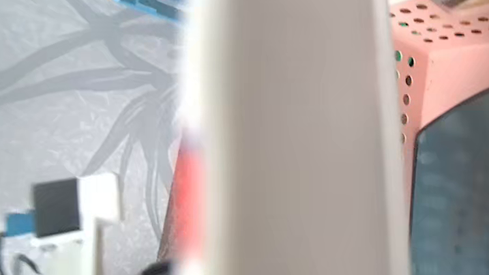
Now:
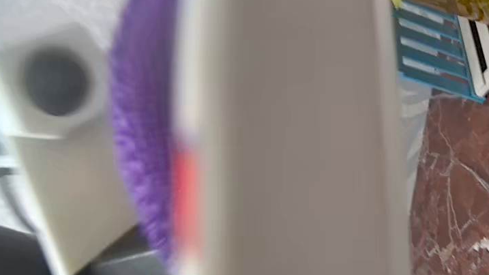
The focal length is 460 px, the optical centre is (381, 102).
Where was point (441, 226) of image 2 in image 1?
hidden
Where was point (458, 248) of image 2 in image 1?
hidden
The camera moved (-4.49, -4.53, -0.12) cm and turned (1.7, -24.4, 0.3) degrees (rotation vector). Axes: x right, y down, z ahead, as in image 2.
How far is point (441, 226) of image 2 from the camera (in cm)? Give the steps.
Match in image 1: hidden, so can't triangulate
Depth ≈ 65.4 cm
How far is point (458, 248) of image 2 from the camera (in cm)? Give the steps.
Match in image 1: hidden, so can't triangulate
Depth ≈ 60.3 cm
